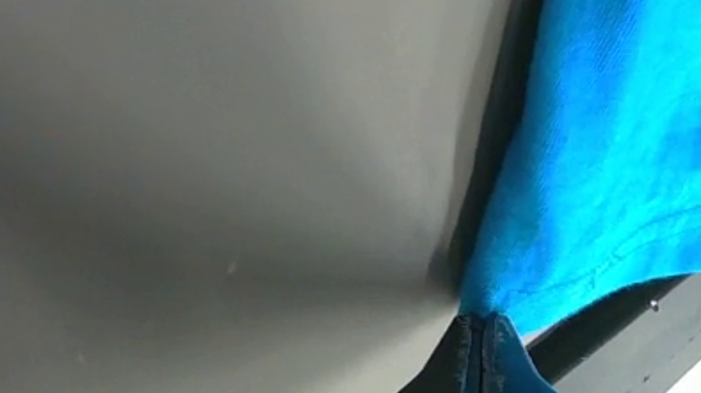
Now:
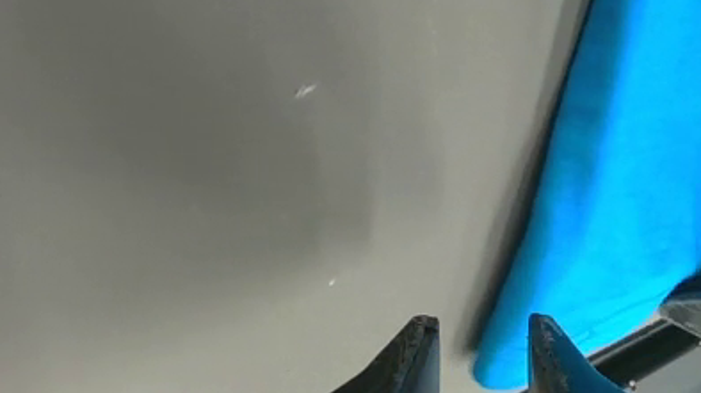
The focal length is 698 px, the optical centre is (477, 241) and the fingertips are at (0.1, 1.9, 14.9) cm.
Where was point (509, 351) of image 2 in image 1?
[507, 296]
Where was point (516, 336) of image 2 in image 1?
[522, 276]
